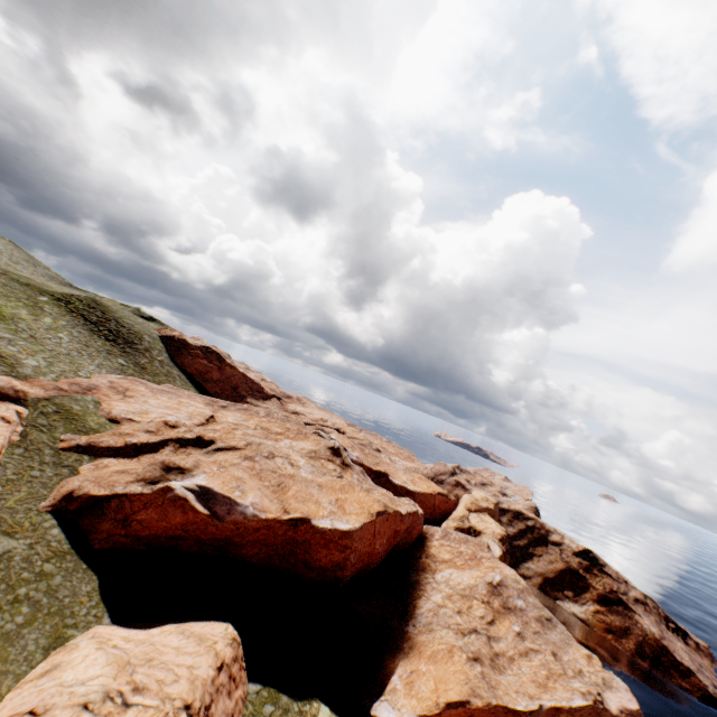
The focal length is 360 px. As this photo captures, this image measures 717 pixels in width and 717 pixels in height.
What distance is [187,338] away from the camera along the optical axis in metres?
74.6

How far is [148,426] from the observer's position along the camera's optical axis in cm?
3678

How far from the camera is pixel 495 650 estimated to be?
106ft

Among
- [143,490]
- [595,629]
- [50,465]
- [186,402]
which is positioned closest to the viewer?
[143,490]

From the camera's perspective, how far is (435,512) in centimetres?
6369

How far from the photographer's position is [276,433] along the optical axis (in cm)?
5612

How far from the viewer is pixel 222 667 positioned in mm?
20156

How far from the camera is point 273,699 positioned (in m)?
22.4

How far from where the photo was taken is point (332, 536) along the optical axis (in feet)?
103

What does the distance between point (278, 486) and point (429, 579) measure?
71.9ft

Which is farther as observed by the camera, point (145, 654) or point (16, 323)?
point (16, 323)

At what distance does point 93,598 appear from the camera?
21.1 meters

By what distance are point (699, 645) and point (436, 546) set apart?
5366cm

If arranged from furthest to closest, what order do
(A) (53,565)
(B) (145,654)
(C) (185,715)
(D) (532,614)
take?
(D) (532,614)
(A) (53,565)
(B) (145,654)
(C) (185,715)

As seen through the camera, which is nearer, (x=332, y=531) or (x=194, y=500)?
(x=194, y=500)

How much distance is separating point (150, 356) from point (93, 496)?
38397 millimetres

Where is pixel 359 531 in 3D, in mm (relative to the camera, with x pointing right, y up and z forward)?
(51, -15888, 32906)

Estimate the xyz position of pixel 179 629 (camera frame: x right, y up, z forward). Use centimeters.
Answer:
(-1061, -1606, 2128)

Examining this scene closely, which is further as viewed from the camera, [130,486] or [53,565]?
[130,486]

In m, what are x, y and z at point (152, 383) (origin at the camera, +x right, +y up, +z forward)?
(-29.44, -3.61, 51.34)

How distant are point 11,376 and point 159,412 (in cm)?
1326

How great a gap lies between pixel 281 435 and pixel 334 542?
26509 millimetres

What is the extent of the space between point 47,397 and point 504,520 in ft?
245
